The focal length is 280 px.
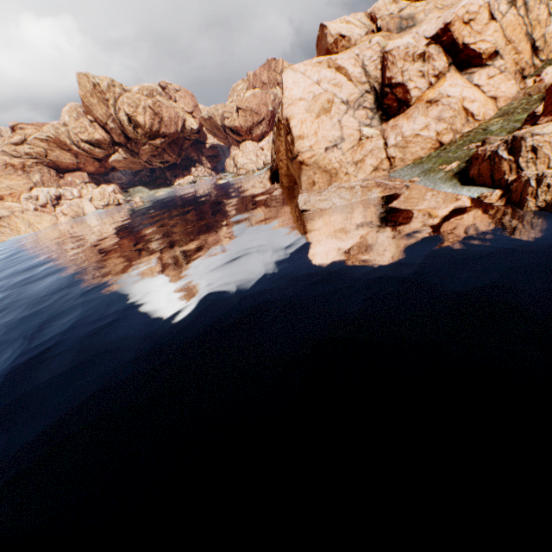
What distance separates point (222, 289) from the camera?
64.8ft

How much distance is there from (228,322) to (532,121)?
36338mm

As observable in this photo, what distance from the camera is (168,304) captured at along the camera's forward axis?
778 inches

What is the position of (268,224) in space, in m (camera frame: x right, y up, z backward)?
(-0.87, 6.07, -32.62)

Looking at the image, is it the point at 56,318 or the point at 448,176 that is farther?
the point at 448,176

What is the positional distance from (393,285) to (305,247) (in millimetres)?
9461

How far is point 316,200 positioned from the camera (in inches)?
1298

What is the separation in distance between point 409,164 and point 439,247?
28408mm

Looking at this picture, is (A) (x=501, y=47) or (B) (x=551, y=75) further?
(A) (x=501, y=47)

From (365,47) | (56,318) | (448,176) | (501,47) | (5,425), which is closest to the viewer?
(5,425)

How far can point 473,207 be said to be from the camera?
22.4 metres

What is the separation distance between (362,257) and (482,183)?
16.0m

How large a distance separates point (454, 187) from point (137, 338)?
31.0 m

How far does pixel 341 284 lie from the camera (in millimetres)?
16547

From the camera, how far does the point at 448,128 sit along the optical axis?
1531 inches

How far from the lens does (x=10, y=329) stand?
22.5 metres

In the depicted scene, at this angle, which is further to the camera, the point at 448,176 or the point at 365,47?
the point at 365,47

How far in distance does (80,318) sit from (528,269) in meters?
28.6

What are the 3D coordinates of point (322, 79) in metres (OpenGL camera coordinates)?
(8.23, 34.99, -49.22)

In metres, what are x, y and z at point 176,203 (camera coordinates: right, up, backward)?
(-27.21, 19.90, -75.38)

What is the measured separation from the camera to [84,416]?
38.9ft

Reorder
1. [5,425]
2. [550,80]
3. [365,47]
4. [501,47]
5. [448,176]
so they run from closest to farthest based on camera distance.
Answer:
[5,425] < [448,176] < [550,80] < [501,47] < [365,47]

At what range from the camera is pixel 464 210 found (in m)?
22.3
